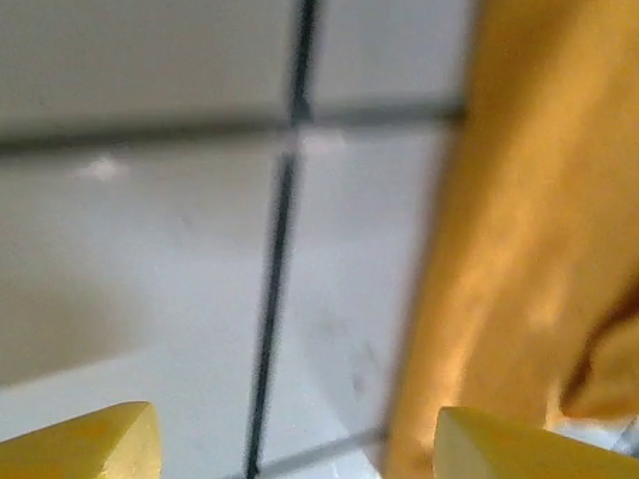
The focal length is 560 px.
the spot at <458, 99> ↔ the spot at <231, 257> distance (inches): 2
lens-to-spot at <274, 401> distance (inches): 5
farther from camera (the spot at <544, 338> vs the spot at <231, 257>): spot at <544, 338>
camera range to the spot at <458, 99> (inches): 4
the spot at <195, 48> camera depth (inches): 3
